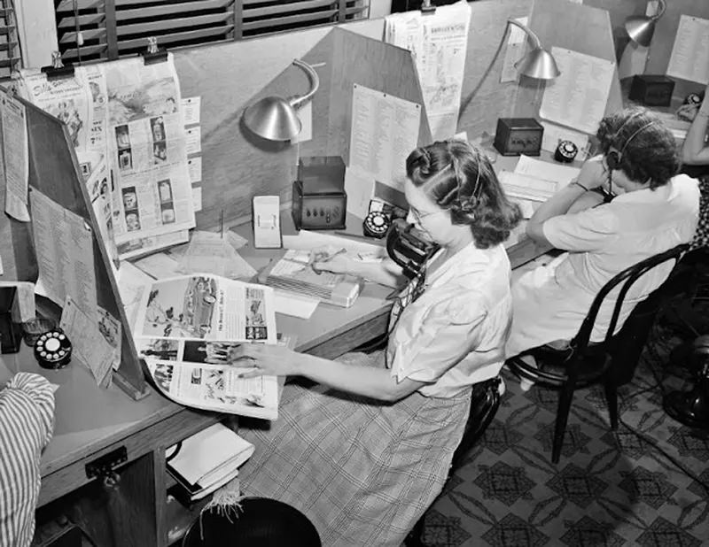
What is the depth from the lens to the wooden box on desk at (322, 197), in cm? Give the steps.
Opposite edges: (319, 156), (319, 230)
True size parallel to the image plane ≈ 23.1 cm
Apparent size = 230 − 156 = 74 px
Focal length ≈ 810 px
Depth = focal length × true size ÷ apparent size = 810 × 23.1 ÷ 74 = 252.9 cm
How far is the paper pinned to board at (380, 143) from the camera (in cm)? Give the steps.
Opposite edges: (384, 93), (385, 184)
True size parallel to the image plane ≈ 28.5 cm
Apparent size = √((385 − 384)² + (184 − 93)²) = 91 px
Depth = focal length × true size ÷ apparent size = 810 × 28.5 ÷ 91 = 253.7 cm
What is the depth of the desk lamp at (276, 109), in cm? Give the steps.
Opposite edges: (316, 71), (252, 135)
True size parallel to the image plane ≈ 24.0 cm
Apparent size = √((316 − 252)² + (135 − 71)²) = 91 px
Depth = focal length × true size ÷ apparent size = 810 × 24.0 ÷ 91 = 213.6 cm
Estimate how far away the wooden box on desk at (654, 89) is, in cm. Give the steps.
Opposite edges: (628, 91), (673, 91)
True size parallel to the image plane ≈ 20.8 cm
Apparent size = 673 − 628 = 45 px
Depth = focal length × true size ÷ apparent size = 810 × 20.8 ÷ 45 = 374.4 cm
